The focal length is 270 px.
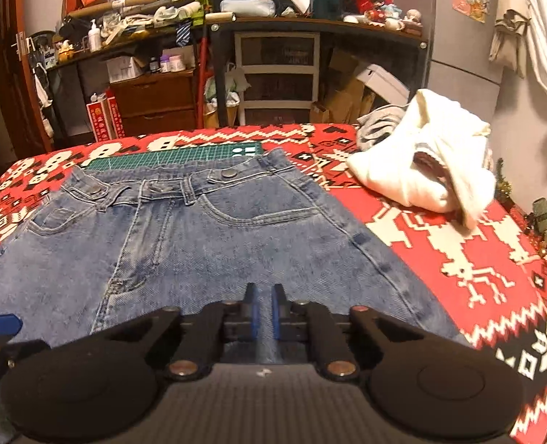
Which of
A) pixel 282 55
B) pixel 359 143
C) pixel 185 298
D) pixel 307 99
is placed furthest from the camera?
pixel 307 99

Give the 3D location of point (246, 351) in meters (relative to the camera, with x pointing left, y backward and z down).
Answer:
(0.015, -0.144, 0.075)

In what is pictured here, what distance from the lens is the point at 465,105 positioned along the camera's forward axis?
101.0cm

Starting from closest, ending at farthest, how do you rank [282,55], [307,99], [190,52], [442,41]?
[442,41]
[190,52]
[282,55]
[307,99]

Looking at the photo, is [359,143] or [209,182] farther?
[359,143]

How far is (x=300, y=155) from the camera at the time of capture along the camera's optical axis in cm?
37.6

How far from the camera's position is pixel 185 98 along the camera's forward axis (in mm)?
1216

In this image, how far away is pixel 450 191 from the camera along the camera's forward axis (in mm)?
243

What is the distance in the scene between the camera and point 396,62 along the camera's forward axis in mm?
1079

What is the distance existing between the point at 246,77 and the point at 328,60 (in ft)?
1.513

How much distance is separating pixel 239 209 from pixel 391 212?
0.537 ft

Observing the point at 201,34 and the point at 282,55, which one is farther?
the point at 282,55

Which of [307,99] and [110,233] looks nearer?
[110,233]

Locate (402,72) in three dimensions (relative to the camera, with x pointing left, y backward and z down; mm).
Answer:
(-643, -1071, -738)

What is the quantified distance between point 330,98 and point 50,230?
142.1 centimetres

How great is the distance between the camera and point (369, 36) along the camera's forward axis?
3.015 feet

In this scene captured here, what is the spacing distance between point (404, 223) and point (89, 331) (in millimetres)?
308

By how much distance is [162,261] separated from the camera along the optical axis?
0.209 meters

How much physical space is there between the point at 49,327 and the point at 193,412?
0.689ft

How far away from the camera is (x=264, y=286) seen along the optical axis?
19.4 centimetres

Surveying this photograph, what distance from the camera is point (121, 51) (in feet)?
3.675

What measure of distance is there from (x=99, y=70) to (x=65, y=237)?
186.3 centimetres

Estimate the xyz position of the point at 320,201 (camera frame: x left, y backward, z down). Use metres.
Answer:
(-0.049, -0.274, -0.021)
